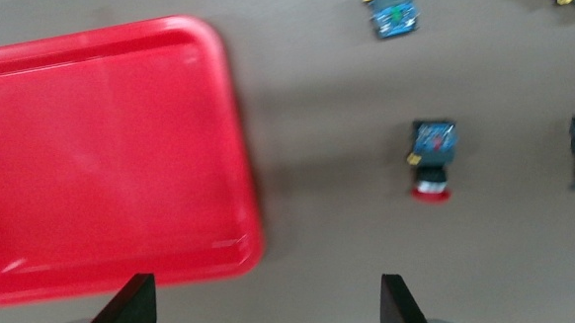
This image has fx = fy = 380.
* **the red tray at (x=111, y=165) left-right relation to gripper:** Left.
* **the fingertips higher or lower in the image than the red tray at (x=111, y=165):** Lower.
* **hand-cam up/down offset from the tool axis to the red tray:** 13 mm up.
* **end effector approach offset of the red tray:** 232 mm.
